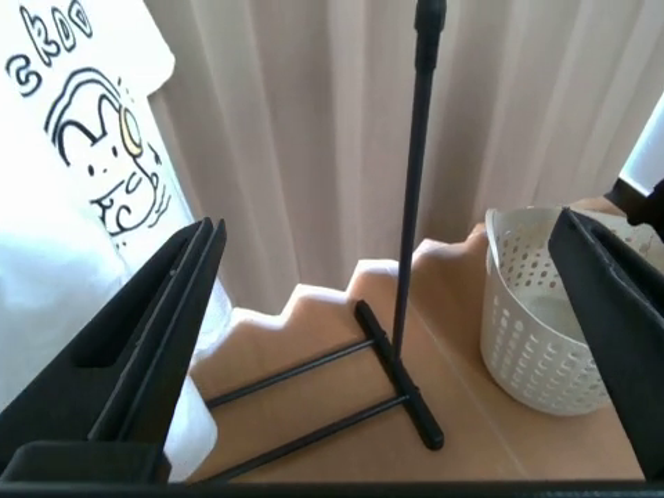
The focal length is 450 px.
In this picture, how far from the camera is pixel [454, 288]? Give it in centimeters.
Looks like 126 centimeters.
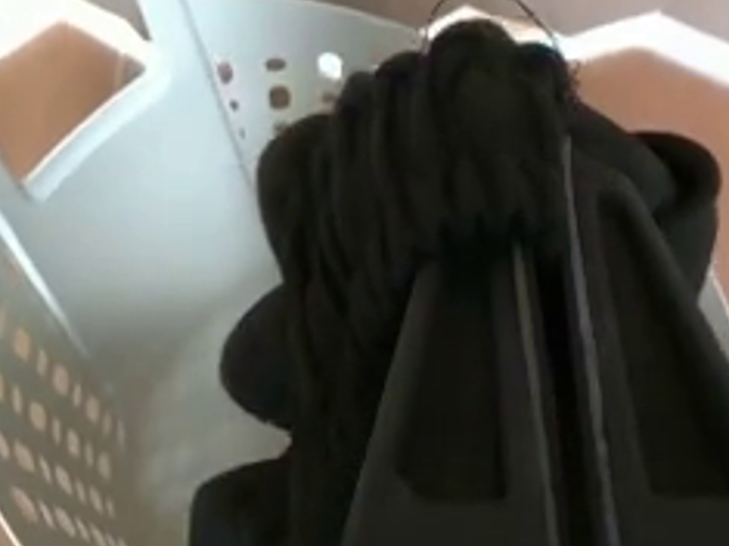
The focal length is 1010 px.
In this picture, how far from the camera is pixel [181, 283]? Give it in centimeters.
Looks like 78 centimeters.
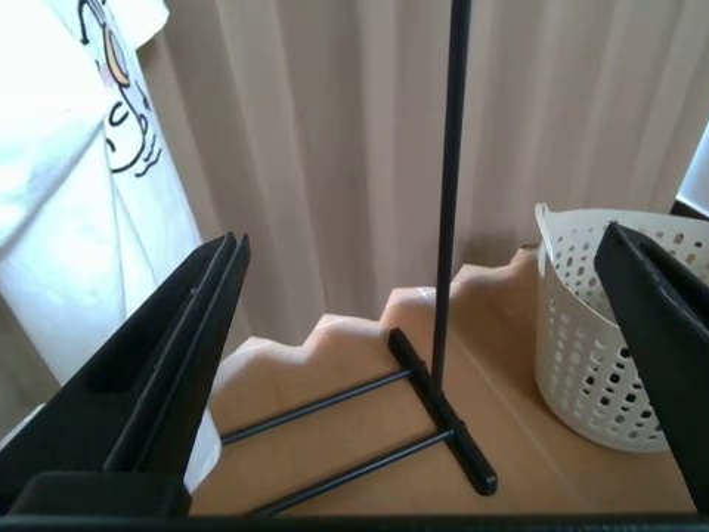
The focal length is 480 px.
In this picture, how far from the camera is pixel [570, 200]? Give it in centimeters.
Looks like 123 centimeters.
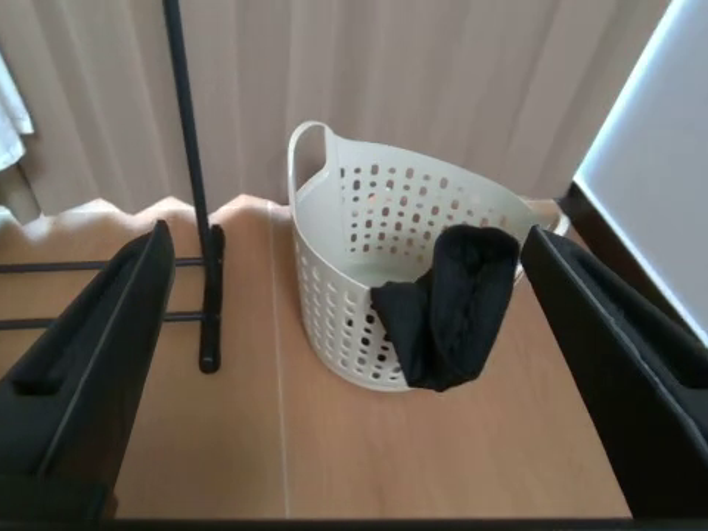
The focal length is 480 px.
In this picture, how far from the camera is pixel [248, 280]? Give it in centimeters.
Looks like 109 centimeters.
